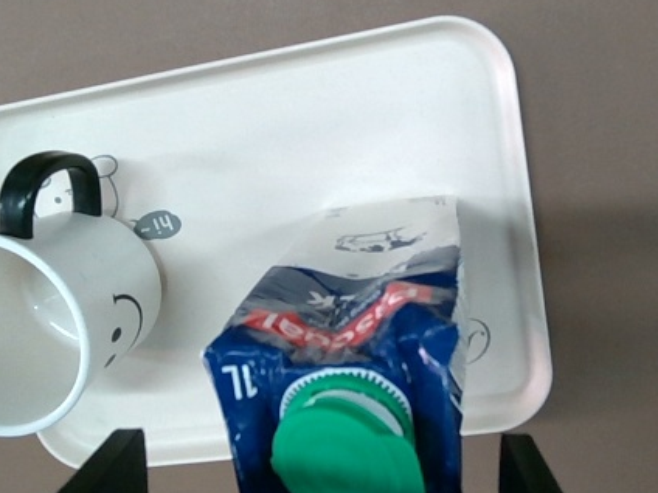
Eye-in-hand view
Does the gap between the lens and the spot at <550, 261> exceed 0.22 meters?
yes
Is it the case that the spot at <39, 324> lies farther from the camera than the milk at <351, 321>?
yes
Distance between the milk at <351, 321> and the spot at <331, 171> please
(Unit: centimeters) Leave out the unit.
17.4
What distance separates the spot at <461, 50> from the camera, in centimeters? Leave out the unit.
29.3
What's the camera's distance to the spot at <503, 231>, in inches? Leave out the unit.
12.2
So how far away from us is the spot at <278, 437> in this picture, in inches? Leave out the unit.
5.3
